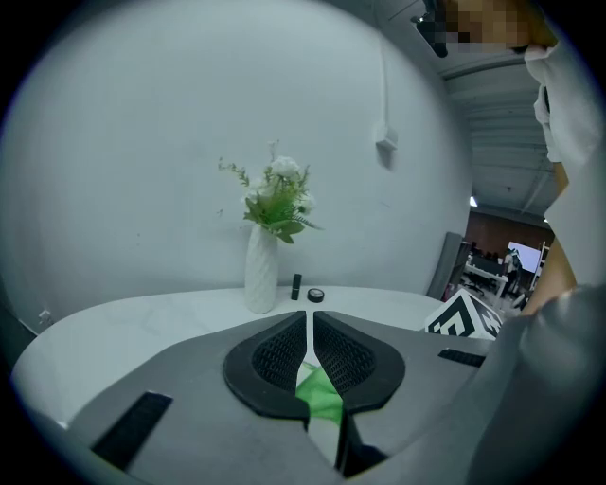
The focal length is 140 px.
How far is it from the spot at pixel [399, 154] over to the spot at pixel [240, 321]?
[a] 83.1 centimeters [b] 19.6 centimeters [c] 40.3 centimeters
a
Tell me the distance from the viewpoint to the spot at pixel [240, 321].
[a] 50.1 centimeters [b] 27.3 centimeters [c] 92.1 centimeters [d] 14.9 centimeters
b
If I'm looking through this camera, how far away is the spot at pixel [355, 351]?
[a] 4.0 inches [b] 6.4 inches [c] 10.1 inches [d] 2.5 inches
d
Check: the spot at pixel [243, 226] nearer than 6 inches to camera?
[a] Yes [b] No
b
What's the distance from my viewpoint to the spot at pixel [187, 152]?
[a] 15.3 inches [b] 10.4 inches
b
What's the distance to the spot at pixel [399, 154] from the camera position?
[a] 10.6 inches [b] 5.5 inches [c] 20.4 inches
c
